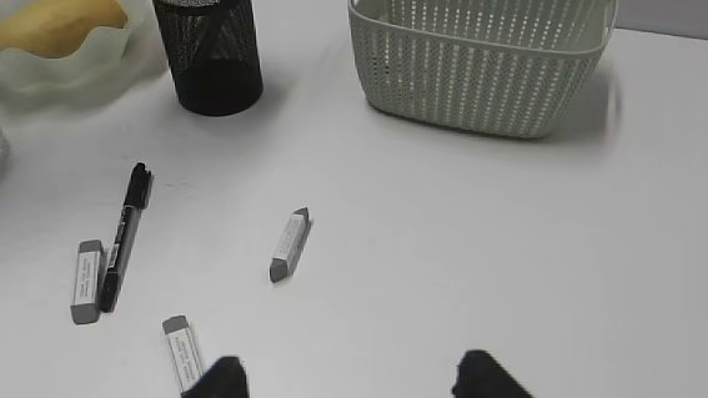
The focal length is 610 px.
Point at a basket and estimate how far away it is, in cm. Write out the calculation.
Position in the image: (490, 66)
Opposite edges: (356, 67), (593, 67)
Apparent span = 593 - 356 = 237 px
True span ≈ 18.1 cm
Depth = focal length * true span / apparent span = 610 * 18.1 / 237 = 46.6 cm
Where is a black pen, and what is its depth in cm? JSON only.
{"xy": [137, 192], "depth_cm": 44.9}
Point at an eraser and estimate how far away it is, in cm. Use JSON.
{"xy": [85, 311], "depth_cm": 38.5}
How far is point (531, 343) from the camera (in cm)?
38.0
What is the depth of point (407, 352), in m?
0.375
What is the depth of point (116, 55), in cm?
53.6
